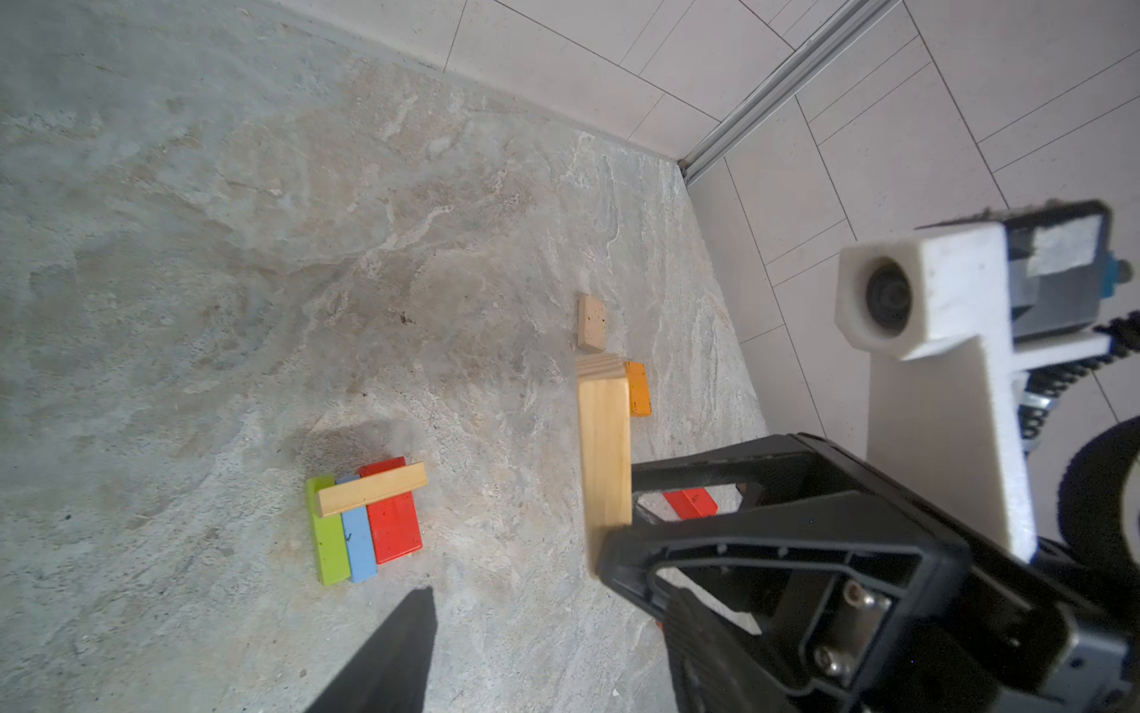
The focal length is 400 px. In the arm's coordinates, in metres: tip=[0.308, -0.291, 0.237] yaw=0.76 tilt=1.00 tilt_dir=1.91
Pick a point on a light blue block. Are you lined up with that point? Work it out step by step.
Light blue block: at (358, 533)
Going straight down, the gripper lands at: (363, 584)
Error right in the picture ≈ -0.013 m
Error up in the picture ≈ 0.028 m
Picture right, in the arm's axes = (cos(yaw), sin(yaw)) = (cos(0.76), sin(0.76)) = (0.725, 0.689)
Picture up, in the arm's axes = (-sin(yaw), cos(yaw)) = (-0.689, 0.725)
Move = error right · picture right + error up · picture up = -0.013 · (0.725, 0.689) + 0.028 · (-0.689, 0.725) = (-0.029, 0.011) m
Goal = tip + move = (0.308, -0.291) + (-0.029, 0.011) = (0.279, -0.280) m
Distance to move = √((-0.029)² + 0.011²) = 0.031 m
Lined up (within 0.02 m)? 0.031 ≥ 0.02, so no
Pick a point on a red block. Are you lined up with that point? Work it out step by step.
Red block: at (393, 521)
Going straight down, the gripper lands at: (363, 584)
Error right in the picture ≈ 0.008 m
Error up in the picture ≈ 0.036 m
Picture right, in the arm's axes = (cos(yaw), sin(yaw)) = (cos(0.76), sin(0.76)) = (0.725, 0.689)
Picture up, in the arm's axes = (-sin(yaw), cos(yaw)) = (-0.689, 0.725)
Move = error right · picture right + error up · picture up = 0.008 · (0.725, 0.689) + 0.036 · (-0.689, 0.725) = (-0.019, 0.032) m
Goal = tip + move = (0.308, -0.291) + (-0.019, 0.032) = (0.289, -0.259) m
Distance to move = √((-0.019)² + 0.032²) = 0.037 m
Lined up (within 0.02 m)? 0.037 ≥ 0.02, so no
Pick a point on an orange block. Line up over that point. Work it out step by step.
Orange block: at (639, 377)
Going straight down, the gripper lands at: (363, 584)
Error right in the picture ≈ 0.259 m
Error up in the picture ≈ 0.193 m
Picture right, in the arm's axes = (cos(yaw), sin(yaw)) = (cos(0.76), sin(0.76)) = (0.725, 0.689)
Picture up, in the arm's axes = (-sin(yaw), cos(yaw)) = (-0.689, 0.725)
Move = error right · picture right + error up · picture up = 0.259 · (0.725, 0.689) + 0.193 · (-0.689, 0.725) = (0.055, 0.318) m
Goal = tip + move = (0.308, -0.291) + (0.055, 0.318) = (0.363, 0.027) m
Distance to move = √(0.055² + 0.318²) = 0.323 m
Lined up to begin with (within 0.02 m)? 0.323 ≥ 0.02, so no
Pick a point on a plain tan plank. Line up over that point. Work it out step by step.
Plain tan plank: at (398, 481)
Going straight down, the gripper lands at: (363, 584)
Error right in the picture ≈ -0.001 m
Error up in the picture ≈ 0.054 m
Picture right, in the arm's axes = (cos(yaw), sin(yaw)) = (cos(0.76), sin(0.76)) = (0.725, 0.689)
Picture up, in the arm's axes = (-sin(yaw), cos(yaw)) = (-0.689, 0.725)
Move = error right · picture right + error up · picture up = -0.001 · (0.725, 0.689) + 0.054 · (-0.689, 0.725) = (-0.038, 0.038) m
Goal = tip + move = (0.308, -0.291) + (-0.038, 0.038) = (0.270, -0.253) m
Distance to move = √((-0.038)² + 0.038²) = 0.054 m
Lined up to begin with (within 0.02 m)? 0.054 ≥ 0.02, so no
